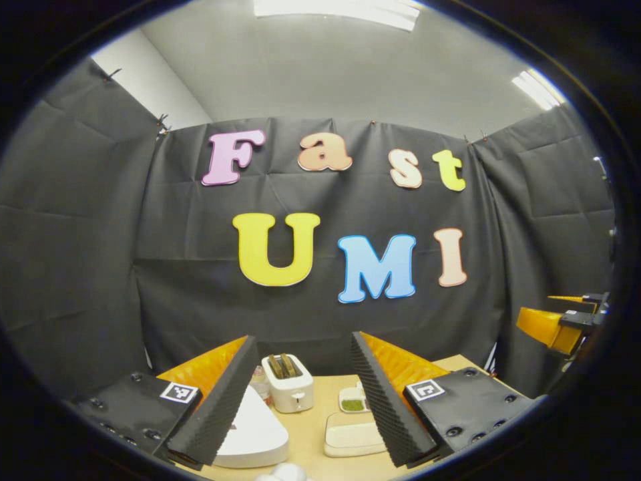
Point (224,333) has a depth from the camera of 26.0 inches.
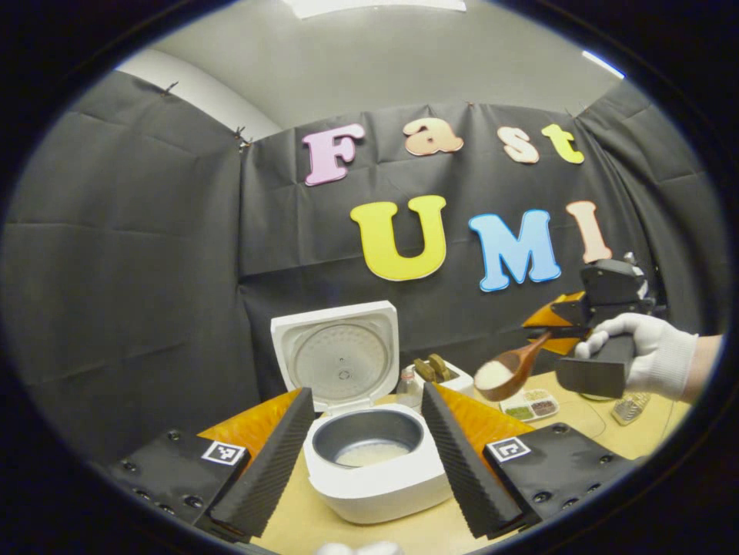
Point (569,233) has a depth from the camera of 30.7 inches.
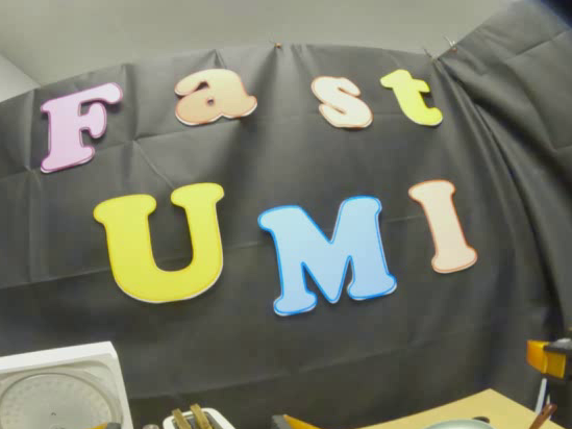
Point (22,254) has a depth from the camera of 29.1 inches.
